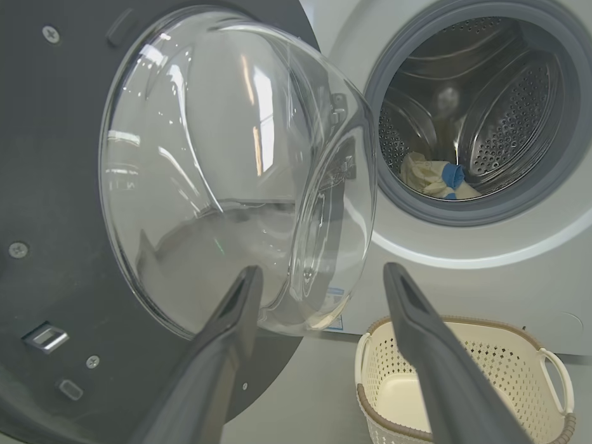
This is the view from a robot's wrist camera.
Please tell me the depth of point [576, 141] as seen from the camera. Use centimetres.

Roughly 39.2 cm.

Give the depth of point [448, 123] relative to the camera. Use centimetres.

Roughly 73.0 cm.

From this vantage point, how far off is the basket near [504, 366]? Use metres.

Roughly 0.449 m.

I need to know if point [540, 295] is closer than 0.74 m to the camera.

Yes.

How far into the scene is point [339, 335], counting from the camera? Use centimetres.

Roughly 63.9 cm.

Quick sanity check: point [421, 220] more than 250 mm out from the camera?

Yes.

